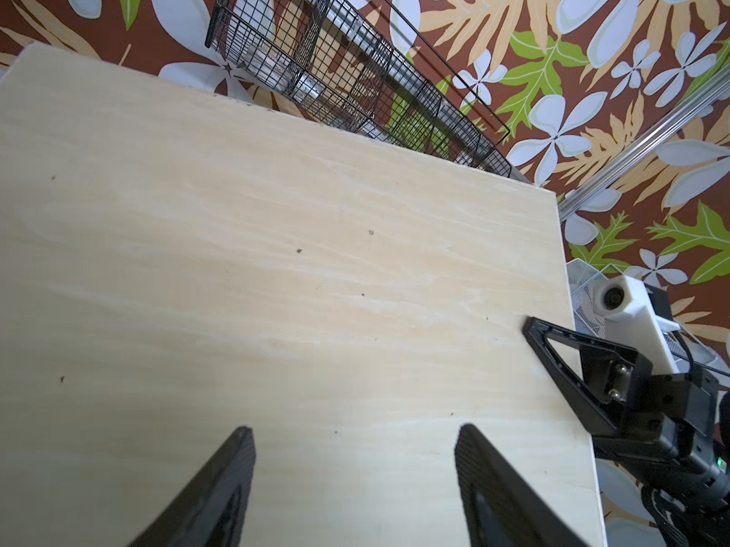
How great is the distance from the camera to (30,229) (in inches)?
6.24

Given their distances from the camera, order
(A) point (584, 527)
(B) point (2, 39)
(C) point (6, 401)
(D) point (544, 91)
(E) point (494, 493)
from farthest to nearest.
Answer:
(D) point (544, 91)
(B) point (2, 39)
(A) point (584, 527)
(C) point (6, 401)
(E) point (494, 493)

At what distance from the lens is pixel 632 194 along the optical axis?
793 mm

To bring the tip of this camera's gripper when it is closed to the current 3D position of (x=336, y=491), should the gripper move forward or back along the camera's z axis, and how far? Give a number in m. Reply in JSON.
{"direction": "forward", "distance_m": 0.070}

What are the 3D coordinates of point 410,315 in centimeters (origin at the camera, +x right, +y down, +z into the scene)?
(3.2, 2.7, 21.7)

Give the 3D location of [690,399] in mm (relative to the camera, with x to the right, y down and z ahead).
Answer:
(200, 73, 196)

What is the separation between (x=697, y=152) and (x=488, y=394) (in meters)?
0.906

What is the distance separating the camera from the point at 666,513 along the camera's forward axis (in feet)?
0.772

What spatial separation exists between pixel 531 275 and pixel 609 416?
10.3 centimetres

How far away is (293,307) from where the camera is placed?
7.68 inches

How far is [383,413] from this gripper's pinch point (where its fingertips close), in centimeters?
9.7

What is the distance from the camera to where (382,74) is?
56.0cm

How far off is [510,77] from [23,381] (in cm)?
77.0

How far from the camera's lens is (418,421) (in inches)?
7.53

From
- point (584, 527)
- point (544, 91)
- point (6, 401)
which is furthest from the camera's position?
point (544, 91)

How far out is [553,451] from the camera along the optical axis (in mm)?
208

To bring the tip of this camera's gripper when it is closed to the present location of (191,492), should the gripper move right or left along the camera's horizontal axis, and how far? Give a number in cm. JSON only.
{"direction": "left", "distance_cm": 3.5}

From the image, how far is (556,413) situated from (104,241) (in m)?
0.306

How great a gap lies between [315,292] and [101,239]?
0.126 m

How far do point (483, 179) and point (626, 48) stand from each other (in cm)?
62.6

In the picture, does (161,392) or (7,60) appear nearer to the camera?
(161,392)

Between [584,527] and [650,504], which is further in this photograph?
[650,504]

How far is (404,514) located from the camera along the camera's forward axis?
170mm

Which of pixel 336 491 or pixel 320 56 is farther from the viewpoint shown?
pixel 320 56

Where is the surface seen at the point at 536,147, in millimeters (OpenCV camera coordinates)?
(409, -282, 746)

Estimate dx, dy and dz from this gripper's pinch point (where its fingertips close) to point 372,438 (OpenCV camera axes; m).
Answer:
(0.008, 0.041, 0.085)

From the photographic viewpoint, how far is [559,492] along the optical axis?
7.85 inches
